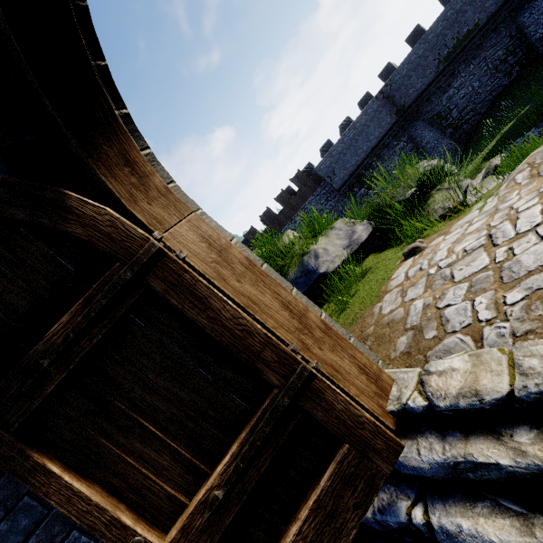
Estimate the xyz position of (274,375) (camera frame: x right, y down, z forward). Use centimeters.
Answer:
(2, 63, 178)

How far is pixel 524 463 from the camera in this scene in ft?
4.91

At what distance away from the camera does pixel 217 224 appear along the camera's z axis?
2609mm

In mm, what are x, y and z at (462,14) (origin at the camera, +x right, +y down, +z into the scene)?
(12459, -16802, 18719)

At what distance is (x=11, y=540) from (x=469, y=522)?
8.81 ft

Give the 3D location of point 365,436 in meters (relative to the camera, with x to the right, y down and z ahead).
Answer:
(0.59, 1.04, 1.85)

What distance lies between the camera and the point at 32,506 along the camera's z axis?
6.15 ft

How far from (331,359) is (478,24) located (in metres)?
26.9

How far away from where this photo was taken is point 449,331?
2.39m

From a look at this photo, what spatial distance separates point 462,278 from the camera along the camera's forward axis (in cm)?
269

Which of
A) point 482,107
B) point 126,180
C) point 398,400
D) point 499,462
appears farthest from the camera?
point 482,107

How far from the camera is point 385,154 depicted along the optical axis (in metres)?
23.9

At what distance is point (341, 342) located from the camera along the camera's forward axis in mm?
2348

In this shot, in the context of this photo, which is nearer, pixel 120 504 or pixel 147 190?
pixel 120 504

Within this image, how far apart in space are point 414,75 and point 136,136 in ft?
86.4

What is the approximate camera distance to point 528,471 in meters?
1.49

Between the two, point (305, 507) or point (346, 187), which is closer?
point (305, 507)

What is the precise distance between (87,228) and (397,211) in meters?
6.02

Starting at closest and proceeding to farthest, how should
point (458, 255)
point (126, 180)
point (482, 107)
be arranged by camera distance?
1. point (126, 180)
2. point (458, 255)
3. point (482, 107)

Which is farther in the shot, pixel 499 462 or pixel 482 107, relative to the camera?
pixel 482 107

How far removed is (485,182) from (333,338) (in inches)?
287

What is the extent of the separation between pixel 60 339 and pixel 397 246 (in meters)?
5.38

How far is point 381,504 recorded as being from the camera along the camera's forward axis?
6.77ft
